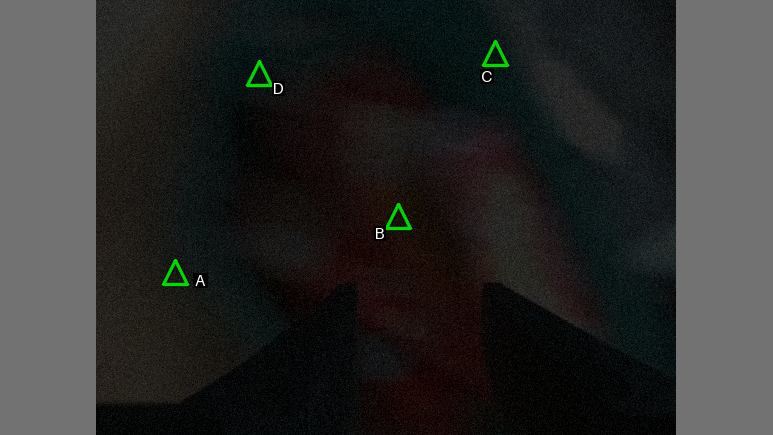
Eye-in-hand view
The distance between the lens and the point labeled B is 20 cm.
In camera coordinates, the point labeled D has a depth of 19 cm.
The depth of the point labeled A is 22 cm.
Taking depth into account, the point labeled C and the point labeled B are 11 cm apart.
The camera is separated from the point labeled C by 25 cm.
